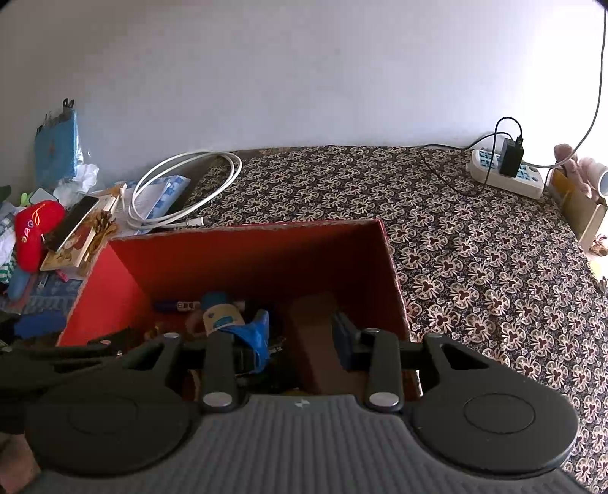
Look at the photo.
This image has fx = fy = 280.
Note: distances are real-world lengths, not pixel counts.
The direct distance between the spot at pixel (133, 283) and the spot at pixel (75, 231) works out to 33.1 cm.
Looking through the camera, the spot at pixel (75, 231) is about 46.8 cm away.
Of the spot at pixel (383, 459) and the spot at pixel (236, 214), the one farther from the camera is the spot at pixel (236, 214).
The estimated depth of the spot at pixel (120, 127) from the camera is 59.0 cm.
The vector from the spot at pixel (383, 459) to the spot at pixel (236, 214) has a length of 46.7 cm.
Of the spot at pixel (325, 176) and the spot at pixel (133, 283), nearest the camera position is the spot at pixel (133, 283).
